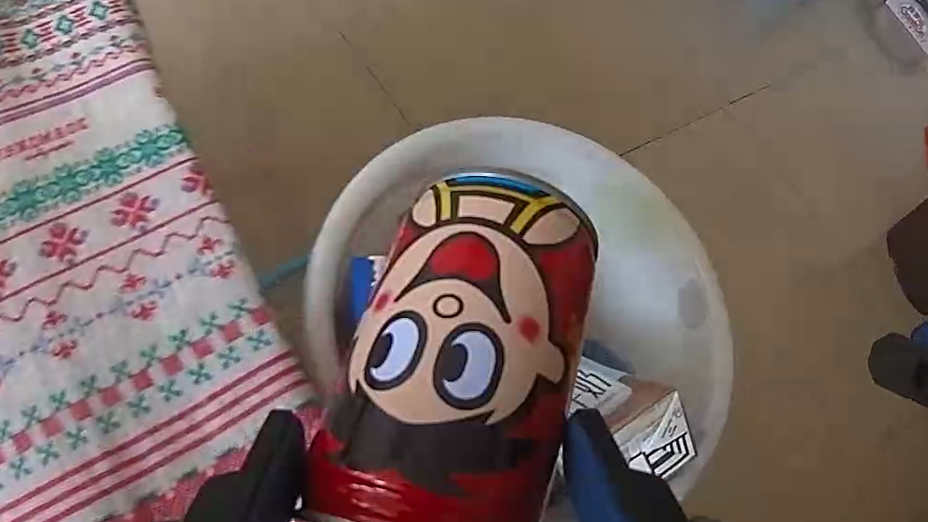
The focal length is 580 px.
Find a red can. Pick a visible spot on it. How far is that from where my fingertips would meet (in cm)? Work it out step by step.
Where the fingertips would meet: pixel (431, 429), depth ~ 13.1 cm
Red can: pixel (433, 456), depth ~ 9.6 cm
Forward = object depth - fingertip depth = 9.6 - 13.1 = -3.5 cm
Right of the fingertips ~ 0.1 cm
Down from the fingertips ~ -0.4 cm
Total distance = sqrt(forward**2 + right**2 + down**2) = sqrt((-3.5)**2 + 0.1**2 + (-0.4)**2) = 3.5 cm
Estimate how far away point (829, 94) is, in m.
1.062
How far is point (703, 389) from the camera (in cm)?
23.4
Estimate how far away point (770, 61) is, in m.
1.009
